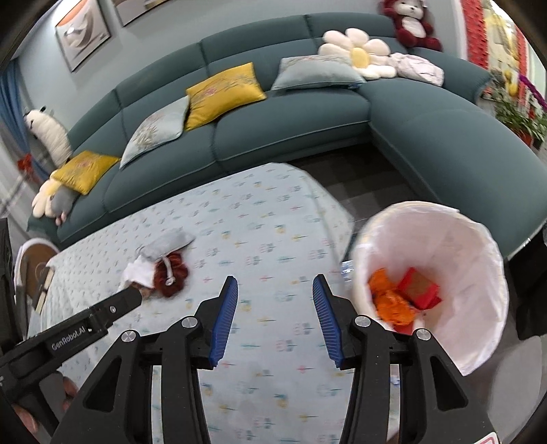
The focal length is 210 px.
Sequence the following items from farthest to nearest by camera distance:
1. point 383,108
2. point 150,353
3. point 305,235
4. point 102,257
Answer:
point 383,108, point 102,257, point 305,235, point 150,353

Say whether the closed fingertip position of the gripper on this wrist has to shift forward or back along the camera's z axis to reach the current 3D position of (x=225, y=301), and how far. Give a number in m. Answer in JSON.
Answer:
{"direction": "back", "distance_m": 0.030}

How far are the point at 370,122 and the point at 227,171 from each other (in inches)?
25.65

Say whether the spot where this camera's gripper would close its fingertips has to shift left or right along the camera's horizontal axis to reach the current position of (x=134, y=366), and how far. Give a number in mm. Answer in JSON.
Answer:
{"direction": "left", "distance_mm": 52}

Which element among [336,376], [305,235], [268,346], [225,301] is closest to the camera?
[225,301]

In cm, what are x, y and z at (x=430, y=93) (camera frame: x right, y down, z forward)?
(74.2, -65.0, 64.5)

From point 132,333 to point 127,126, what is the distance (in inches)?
63.42

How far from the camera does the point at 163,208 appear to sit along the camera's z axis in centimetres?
47.8

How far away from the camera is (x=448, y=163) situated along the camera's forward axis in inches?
16.08

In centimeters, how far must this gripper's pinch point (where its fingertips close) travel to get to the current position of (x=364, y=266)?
14.5

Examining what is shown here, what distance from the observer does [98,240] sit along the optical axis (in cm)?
49.2

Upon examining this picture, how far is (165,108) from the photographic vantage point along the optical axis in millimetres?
946

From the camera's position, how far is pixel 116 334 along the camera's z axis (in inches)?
11.04

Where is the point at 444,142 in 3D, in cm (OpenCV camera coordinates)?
(49.7, -25.6, 43.2)

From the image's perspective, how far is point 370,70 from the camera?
0.878m

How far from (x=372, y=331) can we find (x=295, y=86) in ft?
3.366

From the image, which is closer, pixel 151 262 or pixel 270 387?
pixel 270 387

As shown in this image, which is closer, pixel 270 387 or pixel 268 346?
pixel 270 387

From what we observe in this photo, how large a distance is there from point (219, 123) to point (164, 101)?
60.0cm

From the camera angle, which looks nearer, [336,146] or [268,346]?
[268,346]

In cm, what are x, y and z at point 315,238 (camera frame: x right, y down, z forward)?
(6.1, 1.3, 31.4)

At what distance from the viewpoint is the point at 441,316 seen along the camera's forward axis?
279 mm

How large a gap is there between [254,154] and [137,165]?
2.000 ft

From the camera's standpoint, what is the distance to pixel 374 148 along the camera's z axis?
3.611 ft

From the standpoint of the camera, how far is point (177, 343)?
2.57 inches

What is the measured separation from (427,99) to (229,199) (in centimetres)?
91.9

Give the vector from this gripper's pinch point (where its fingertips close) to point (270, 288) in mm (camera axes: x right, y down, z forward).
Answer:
(-8, 44, 153)
